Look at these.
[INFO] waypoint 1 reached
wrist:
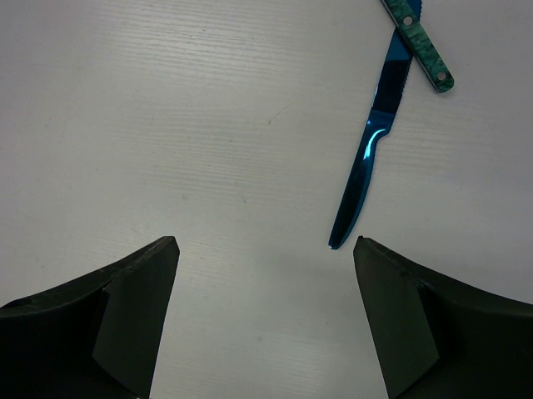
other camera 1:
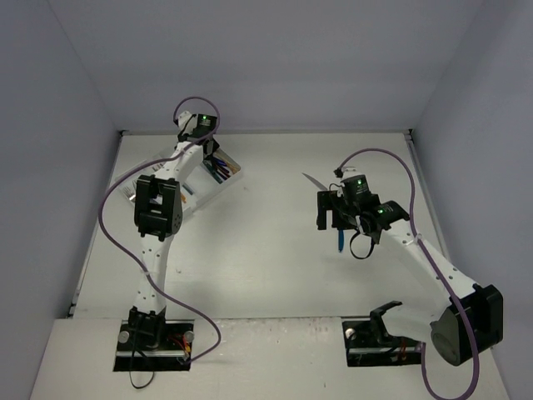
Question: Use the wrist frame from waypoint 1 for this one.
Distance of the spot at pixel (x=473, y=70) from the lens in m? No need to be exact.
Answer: About 0.24 m.

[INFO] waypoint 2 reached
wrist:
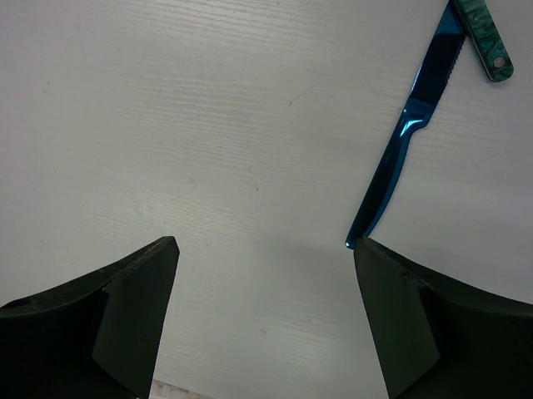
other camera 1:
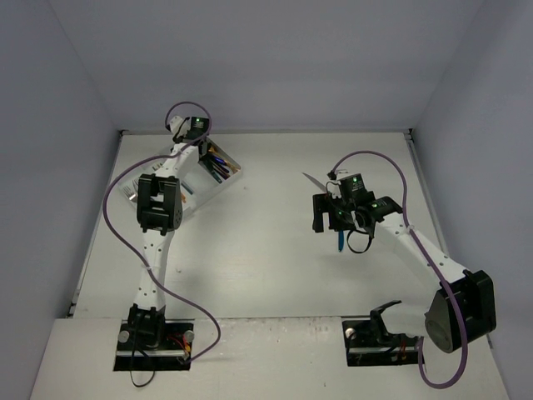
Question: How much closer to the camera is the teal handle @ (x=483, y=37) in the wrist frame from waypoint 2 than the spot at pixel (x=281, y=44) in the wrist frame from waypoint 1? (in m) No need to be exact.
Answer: 0.06 m.

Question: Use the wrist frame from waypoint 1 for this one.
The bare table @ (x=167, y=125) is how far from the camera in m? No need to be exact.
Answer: About 0.28 m.

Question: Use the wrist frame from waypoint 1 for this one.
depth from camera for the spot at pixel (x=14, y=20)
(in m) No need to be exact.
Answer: About 0.28 m.

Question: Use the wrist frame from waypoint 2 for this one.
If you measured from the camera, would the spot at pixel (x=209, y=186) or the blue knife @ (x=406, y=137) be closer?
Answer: The blue knife @ (x=406, y=137).

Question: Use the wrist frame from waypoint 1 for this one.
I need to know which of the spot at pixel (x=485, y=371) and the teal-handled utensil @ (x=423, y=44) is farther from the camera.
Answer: The teal-handled utensil @ (x=423, y=44).

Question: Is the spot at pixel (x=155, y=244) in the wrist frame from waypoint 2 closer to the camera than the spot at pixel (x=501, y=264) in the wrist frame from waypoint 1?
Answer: Yes.

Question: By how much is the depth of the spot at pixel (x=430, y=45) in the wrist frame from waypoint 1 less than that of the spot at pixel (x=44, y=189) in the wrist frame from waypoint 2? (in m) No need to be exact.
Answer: 0.06 m.

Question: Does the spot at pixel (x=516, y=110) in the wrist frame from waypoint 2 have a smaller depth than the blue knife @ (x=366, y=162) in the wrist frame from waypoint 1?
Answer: Yes.

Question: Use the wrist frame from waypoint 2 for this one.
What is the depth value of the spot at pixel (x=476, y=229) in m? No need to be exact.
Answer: About 0.23 m.

